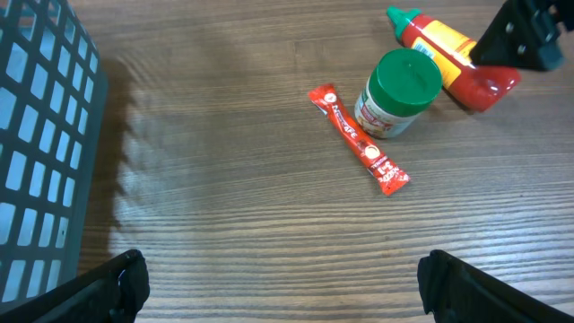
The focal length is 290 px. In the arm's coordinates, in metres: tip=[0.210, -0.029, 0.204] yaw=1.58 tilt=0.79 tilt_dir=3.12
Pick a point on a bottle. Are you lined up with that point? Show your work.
Bottle: at (477, 84)
Going straight down, the gripper lands at: (279, 263)
Gap right in the image ≈ 0.223 m
Gap up in the image ≈ 0.194 m
Image right, in the arm's axes = (cos(yaw), sin(yaw)) = (cos(1.58), sin(1.58)) = (-0.009, 1.000)
Image up, in the arm's axes = (-sin(yaw), cos(yaw)) = (-1.000, -0.009)
Move = gap right · image right + gap up · image up = 0.223 · (-0.009, 1.000) + 0.194 · (-1.000, -0.009) = (-0.196, 0.221) m
Target = tip + move = (0.210, -0.029) + (-0.196, 0.221) = (0.014, 0.192) m
Distance to move = √((-0.196)² + 0.221²) = 0.295 m
Lined up (within 0.02 m)? 0.295 ≥ 0.02, so no
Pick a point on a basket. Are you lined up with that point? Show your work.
Basket: at (52, 75)
Going straight down, the gripper lands at: (279, 263)
Gap right in the image ≈ -0.194 m
Gap up in the image ≈ 0.147 m
Image right, in the arm's axes = (cos(yaw), sin(yaw)) = (cos(1.58), sin(1.58)) = (-0.009, 1.000)
Image up, in the arm's axes = (-sin(yaw), cos(yaw)) = (-1.000, -0.009)
Move = gap right · image right + gap up · image up = -0.194 · (-0.009, 1.000) + 0.147 · (-1.000, -0.009) = (-0.145, -0.195) m
Target = tip + move = (0.210, -0.029) + (-0.145, -0.195) = (0.065, -0.224) m
Distance to move = √((-0.145)² + (-0.195)²) = 0.243 m
Lined up (within 0.02 m)? 0.243 ≥ 0.02, so no
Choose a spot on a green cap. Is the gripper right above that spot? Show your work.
Green cap: at (405, 81)
Going straight down, the gripper lands at: (279, 263)
Gap right in the image ≈ 0.120 m
Gap up in the image ≈ 0.168 m
Image right, in the arm's axes = (cos(yaw), sin(yaw)) = (cos(1.58), sin(1.58)) = (-0.009, 1.000)
Image up, in the arm's axes = (-sin(yaw), cos(yaw)) = (-1.000, -0.009)
Move = gap right · image right + gap up · image up = 0.120 · (-0.009, 1.000) + 0.168 · (-1.000, -0.009) = (-0.169, 0.118) m
Target = tip + move = (0.210, -0.029) + (-0.169, 0.118) = (0.041, 0.089) m
Distance to move = √((-0.169)² + 0.118²) = 0.206 m
Lined up (within 0.02 m)? 0.206 ≥ 0.02, so no
